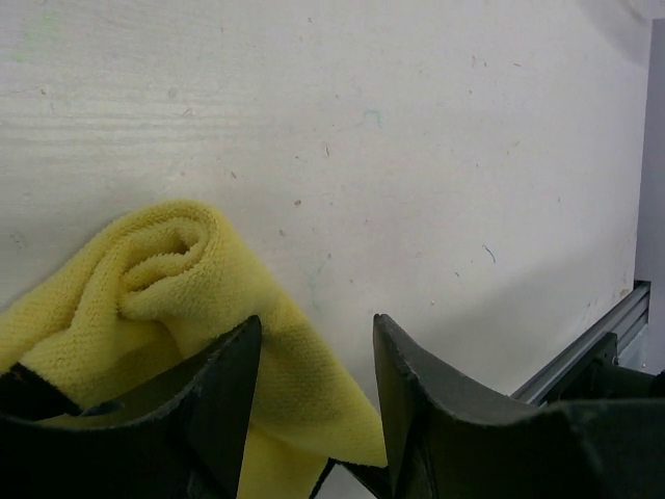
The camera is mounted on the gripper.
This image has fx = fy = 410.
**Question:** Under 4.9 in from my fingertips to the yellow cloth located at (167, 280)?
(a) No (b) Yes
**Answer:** b

